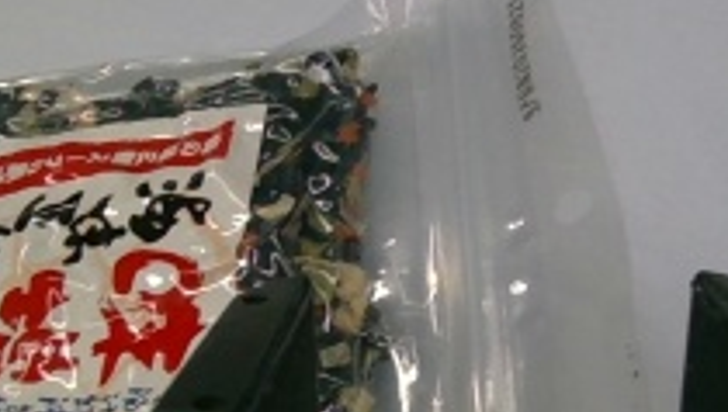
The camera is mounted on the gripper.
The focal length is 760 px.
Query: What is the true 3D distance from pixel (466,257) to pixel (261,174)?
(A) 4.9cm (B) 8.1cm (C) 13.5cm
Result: (A)
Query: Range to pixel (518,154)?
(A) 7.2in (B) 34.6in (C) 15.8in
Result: (A)
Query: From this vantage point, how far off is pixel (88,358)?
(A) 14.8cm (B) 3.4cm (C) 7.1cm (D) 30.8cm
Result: (A)
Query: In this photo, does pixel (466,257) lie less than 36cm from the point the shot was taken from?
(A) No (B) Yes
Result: (B)
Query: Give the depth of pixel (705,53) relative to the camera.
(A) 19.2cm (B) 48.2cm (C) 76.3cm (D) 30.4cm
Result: (A)
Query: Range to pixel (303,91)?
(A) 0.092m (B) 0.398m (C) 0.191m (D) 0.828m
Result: (C)
